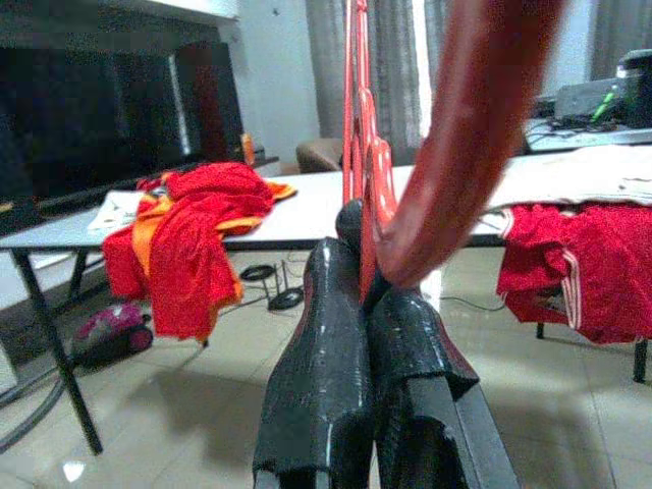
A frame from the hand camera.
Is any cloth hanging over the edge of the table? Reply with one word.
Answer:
Yes
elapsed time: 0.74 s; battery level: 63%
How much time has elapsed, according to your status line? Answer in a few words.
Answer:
0.74 s
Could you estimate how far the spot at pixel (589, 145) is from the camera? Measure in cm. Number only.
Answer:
121.5
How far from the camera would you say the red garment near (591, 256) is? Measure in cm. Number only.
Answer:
54.7
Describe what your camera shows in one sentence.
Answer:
Black gripper fingers and glossy red parts are in front of a light-topped table with red, orange and white fabrics draped at its two ends, in a room with a shiny tiled floor and grey curtains.
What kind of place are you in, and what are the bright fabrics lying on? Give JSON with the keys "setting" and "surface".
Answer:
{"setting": "indoor room", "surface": "table"}
